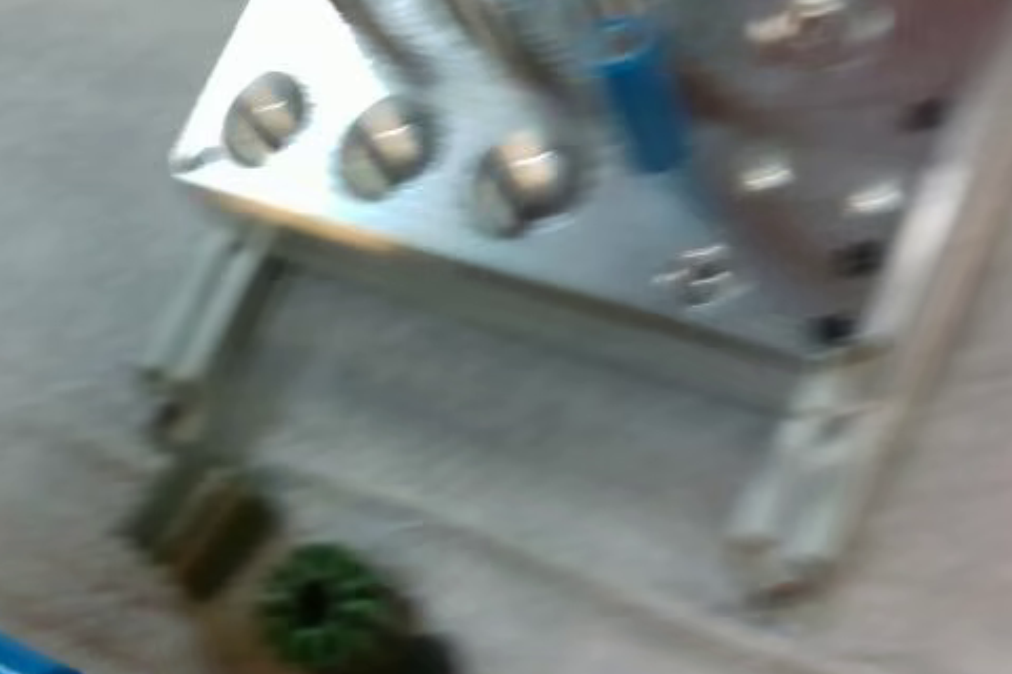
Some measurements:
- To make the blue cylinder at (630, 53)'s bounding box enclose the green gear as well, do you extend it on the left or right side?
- left
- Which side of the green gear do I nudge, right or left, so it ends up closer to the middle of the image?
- left
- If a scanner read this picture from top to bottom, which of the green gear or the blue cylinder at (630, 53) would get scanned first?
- the blue cylinder
